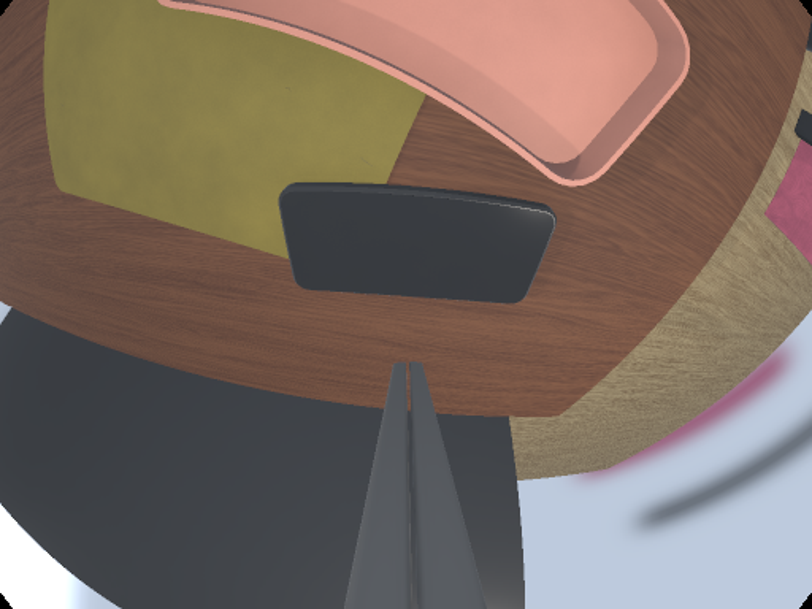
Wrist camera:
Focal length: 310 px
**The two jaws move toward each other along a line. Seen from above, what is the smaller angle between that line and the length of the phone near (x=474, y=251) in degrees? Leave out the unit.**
5

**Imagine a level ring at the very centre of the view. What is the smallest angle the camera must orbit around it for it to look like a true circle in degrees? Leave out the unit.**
46

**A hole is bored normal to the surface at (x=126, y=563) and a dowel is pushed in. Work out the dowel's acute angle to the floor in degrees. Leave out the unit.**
0

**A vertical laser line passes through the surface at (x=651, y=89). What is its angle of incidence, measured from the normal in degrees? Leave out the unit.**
90

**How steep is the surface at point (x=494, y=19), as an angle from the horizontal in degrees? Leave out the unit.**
0

